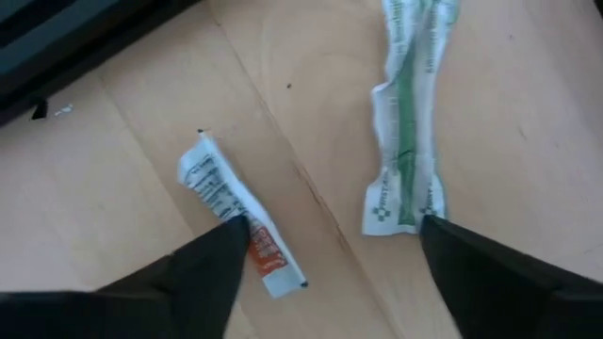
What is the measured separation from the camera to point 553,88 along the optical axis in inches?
4.77

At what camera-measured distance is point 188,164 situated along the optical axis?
111mm

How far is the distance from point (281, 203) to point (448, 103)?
7.8 cm

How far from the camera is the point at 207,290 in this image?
0.074 metres

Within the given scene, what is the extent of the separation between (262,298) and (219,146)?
0.212ft

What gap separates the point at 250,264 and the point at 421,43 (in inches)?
4.19

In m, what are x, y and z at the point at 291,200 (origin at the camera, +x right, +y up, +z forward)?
(-0.005, -0.011, 0.122)

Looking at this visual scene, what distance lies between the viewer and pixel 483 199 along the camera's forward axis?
123 millimetres

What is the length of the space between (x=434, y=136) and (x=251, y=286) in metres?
0.096

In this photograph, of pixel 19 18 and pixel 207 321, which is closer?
pixel 207 321

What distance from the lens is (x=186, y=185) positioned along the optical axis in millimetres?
112

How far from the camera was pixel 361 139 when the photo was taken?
0.400ft

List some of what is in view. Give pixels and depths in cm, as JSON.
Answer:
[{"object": "slim green-and-white wrapper", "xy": [406, 132], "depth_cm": 11.2}, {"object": "small white strip", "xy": [224, 188], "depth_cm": 11.1}]

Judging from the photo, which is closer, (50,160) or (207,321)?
(207,321)

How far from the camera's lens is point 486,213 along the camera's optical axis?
12.3cm

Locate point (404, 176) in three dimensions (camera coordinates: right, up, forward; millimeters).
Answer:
(38, -1, 114)

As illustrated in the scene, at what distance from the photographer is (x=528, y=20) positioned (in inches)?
4.69

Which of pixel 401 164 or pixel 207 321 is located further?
pixel 401 164
